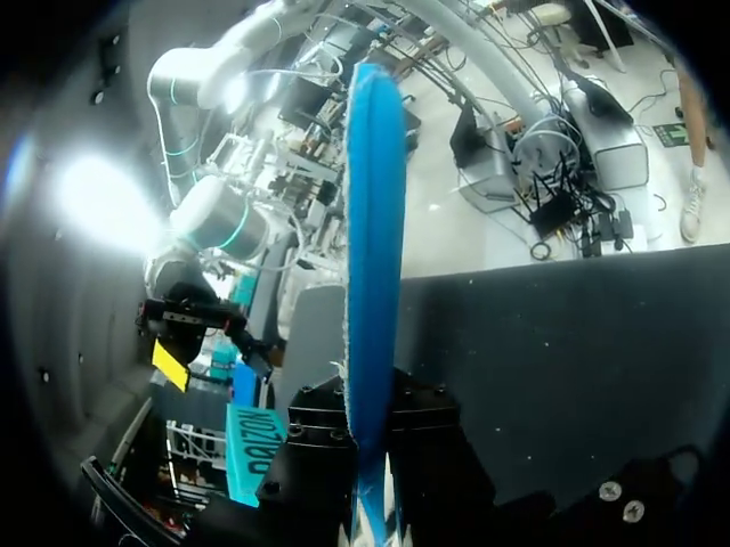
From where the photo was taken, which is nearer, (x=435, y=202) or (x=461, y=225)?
(x=461, y=225)

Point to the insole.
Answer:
(374, 218)

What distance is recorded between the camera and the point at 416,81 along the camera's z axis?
91.98 inches

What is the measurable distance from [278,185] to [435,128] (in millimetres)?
2551

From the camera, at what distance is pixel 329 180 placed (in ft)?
6.569

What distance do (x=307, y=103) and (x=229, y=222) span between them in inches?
73.94

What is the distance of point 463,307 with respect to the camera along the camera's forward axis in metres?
0.221

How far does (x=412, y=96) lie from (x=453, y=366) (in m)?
3.078

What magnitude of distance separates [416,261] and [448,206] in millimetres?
387

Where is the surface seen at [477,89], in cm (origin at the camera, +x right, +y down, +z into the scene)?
(81.8, -149.6, 129.9)

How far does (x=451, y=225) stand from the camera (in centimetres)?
127.3

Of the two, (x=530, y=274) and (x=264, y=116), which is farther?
(x=264, y=116)

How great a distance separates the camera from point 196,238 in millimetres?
307

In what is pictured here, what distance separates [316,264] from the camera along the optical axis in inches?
53.74

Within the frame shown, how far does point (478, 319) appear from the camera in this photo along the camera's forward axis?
20.2 centimetres

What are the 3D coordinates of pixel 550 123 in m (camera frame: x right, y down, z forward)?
(0.589, -0.522, 0.501)

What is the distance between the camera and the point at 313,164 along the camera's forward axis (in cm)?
187.4

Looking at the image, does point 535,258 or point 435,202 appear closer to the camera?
point 535,258
